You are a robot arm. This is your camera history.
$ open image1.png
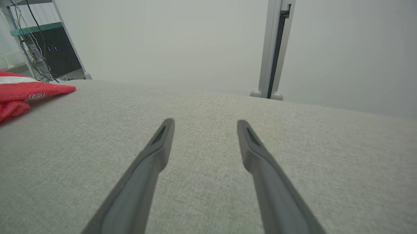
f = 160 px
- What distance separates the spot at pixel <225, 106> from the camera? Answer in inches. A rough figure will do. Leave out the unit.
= 10
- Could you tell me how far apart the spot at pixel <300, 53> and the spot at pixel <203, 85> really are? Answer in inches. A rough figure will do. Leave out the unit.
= 14
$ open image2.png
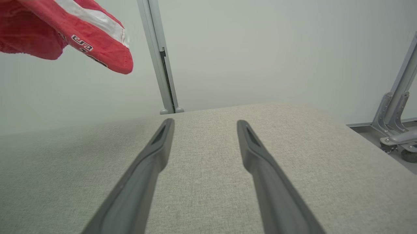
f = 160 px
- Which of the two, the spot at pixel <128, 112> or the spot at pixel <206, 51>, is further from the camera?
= spot at pixel <128, 112>
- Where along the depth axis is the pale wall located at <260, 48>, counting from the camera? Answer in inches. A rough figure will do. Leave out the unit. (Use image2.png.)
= 24
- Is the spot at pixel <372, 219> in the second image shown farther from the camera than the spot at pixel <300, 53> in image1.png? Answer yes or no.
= no
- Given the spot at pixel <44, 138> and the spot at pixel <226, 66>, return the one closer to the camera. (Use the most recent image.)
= spot at pixel <44, 138>
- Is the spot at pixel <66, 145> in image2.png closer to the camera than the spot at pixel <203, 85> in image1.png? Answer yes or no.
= yes
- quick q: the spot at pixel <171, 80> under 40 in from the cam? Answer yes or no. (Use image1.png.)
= yes
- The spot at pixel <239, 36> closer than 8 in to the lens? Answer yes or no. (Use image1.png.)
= no
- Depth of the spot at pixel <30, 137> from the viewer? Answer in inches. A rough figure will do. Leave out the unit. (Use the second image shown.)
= 16
